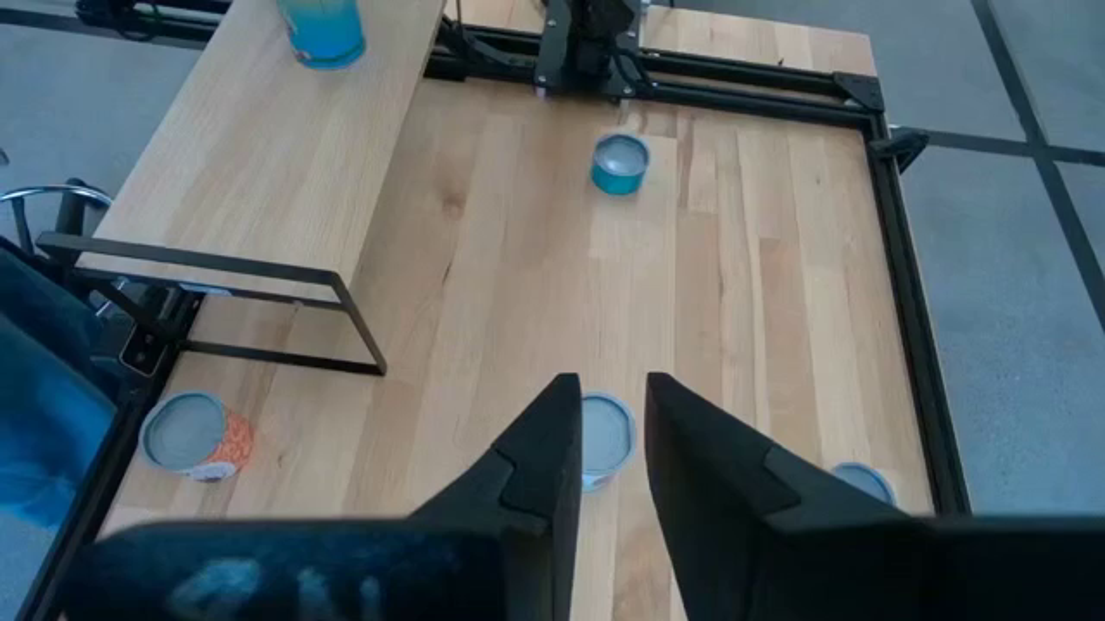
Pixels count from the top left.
Between the small teal can at (618,163) and the teal-sided can at (335,43), the nearer to the camera turns out to be the teal-sided can.
The true width of the small teal can at (618,163) is 6.2 cm.
